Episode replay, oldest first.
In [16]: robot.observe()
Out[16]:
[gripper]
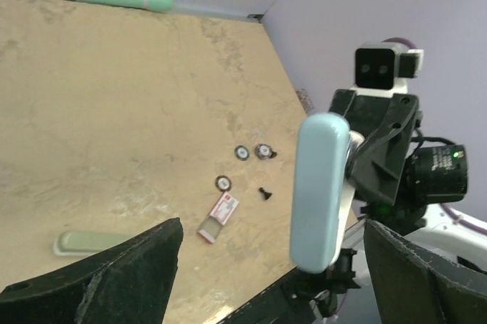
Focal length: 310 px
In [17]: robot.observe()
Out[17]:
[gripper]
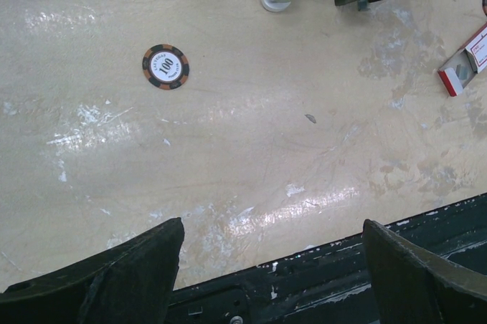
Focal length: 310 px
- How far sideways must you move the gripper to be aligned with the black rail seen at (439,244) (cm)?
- For the fingers to line up with the black rail seen at (439,244), the hand should shift 20.4 centimeters to the right.
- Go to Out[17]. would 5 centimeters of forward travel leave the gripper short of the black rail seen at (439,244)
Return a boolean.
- true
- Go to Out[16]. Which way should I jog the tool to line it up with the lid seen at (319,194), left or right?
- The lid seen at (319,194) lies to the gripper's right.
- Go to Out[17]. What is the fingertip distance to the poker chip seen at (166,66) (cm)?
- The poker chip seen at (166,66) lies roughly 20.7 centimeters from the fingertips.
